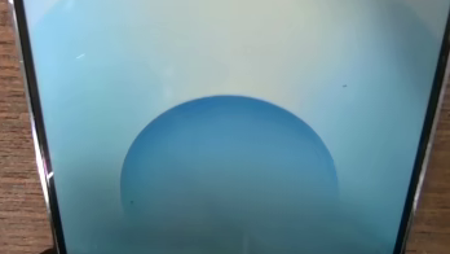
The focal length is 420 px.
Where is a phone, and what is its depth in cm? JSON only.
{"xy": [237, 47], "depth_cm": 6.7}
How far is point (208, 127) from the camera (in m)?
0.073
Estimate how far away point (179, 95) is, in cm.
7.0
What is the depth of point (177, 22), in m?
0.066
